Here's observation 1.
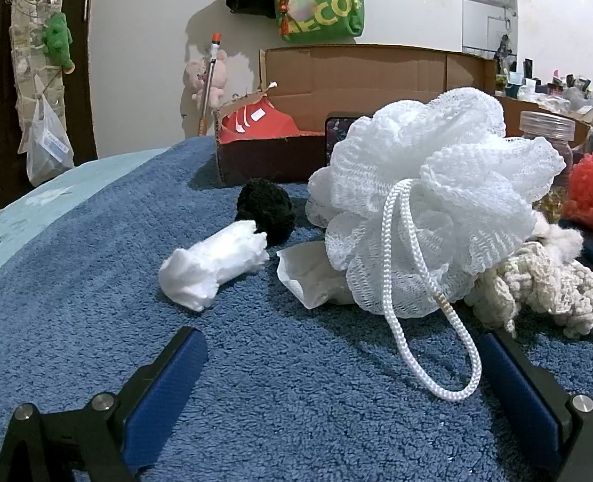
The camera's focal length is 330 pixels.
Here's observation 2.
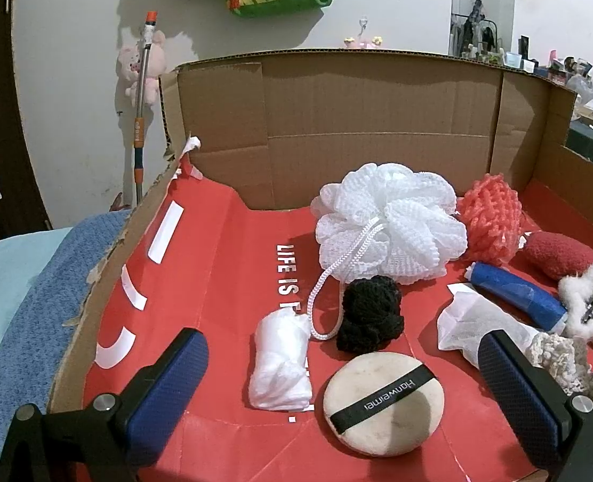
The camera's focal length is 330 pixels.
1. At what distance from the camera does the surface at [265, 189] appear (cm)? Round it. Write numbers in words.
Twenty-nine centimetres.
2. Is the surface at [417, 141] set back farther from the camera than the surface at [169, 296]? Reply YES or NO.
YES.
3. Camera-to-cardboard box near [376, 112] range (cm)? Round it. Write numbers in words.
Twenty-five centimetres.
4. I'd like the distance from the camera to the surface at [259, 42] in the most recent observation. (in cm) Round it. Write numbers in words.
Ninety-five centimetres.
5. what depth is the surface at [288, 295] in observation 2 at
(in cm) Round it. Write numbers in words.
Twenty-one centimetres.
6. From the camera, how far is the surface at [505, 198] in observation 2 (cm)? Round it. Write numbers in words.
Twenty centimetres.
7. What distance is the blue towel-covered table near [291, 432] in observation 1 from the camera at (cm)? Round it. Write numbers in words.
Eight centimetres.
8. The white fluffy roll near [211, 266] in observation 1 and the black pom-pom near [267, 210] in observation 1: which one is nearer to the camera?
The white fluffy roll.
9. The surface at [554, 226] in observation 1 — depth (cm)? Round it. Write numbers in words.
Fourteen centimetres.
